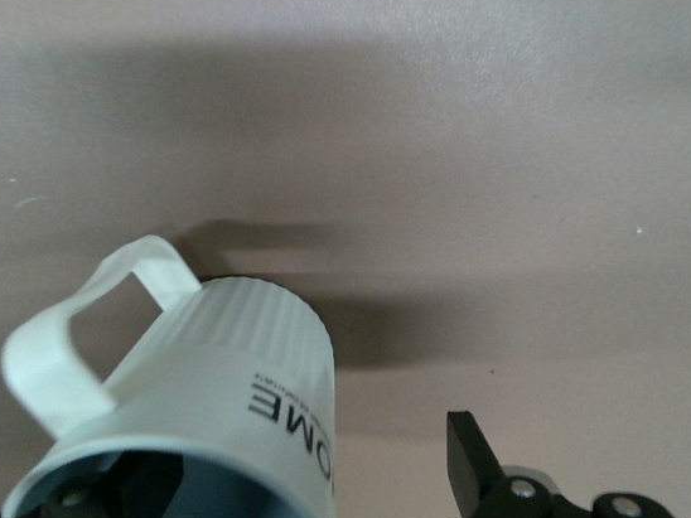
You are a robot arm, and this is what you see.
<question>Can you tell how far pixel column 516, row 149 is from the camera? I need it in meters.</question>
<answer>0.173</answer>
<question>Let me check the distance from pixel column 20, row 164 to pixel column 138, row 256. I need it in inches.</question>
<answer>2.2</answer>
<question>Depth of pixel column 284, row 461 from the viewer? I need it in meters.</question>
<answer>0.117</answer>
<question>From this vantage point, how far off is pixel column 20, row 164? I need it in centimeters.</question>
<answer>17.5</answer>
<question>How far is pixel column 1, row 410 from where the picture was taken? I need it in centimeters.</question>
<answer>21.6</answer>
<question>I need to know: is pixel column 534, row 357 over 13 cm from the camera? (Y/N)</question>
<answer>Y</answer>
